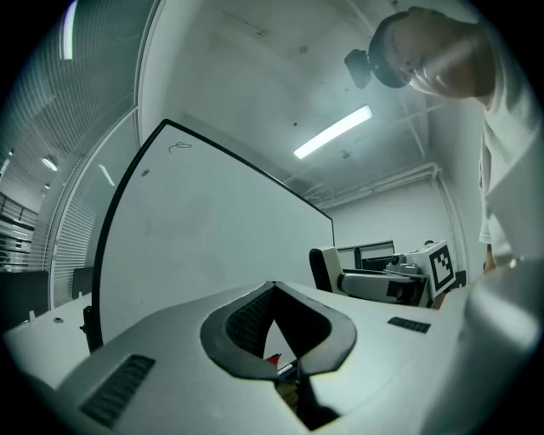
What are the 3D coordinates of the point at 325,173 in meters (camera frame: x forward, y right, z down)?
(2.597, 1.159, -0.938)

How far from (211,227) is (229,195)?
12.6 centimetres

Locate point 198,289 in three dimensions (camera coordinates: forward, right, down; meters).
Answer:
(0.282, -0.194, 0.190)

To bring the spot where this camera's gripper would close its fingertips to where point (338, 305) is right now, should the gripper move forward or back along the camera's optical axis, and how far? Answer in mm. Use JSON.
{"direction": "back", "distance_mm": 45}

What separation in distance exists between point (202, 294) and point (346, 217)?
3261 mm

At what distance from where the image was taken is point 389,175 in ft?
6.87

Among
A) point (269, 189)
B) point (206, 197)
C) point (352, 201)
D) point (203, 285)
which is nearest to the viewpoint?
point (203, 285)

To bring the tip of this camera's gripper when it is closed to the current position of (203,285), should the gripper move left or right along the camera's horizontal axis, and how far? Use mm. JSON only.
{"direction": "left", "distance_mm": 192}

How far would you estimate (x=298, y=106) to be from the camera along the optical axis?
174.4 centimetres

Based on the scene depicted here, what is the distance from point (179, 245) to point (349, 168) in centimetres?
298.6

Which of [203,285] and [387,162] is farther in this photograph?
[387,162]

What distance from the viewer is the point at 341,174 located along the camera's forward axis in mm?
2536

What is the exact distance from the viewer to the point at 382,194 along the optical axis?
2341mm

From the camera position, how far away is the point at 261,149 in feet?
8.89

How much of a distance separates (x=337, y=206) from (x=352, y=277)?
133.93 inches

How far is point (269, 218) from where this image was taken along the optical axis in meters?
0.53

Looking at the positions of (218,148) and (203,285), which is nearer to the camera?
(203,285)

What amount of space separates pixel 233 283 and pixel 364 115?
1.99m

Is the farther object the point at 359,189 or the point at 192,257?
the point at 359,189

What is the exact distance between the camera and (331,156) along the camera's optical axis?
2174 millimetres

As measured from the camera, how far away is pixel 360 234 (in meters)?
2.52

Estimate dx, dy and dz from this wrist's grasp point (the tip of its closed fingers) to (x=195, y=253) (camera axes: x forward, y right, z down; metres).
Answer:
(0.193, -0.211, 0.044)

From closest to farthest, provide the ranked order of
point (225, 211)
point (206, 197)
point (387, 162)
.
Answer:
point (206, 197) < point (225, 211) < point (387, 162)

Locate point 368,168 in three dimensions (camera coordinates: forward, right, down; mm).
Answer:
(2247, 2020, -1017)

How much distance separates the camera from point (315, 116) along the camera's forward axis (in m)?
1.87

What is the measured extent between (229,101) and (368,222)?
3.62m

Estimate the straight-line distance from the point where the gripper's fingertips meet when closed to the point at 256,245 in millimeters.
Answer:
348
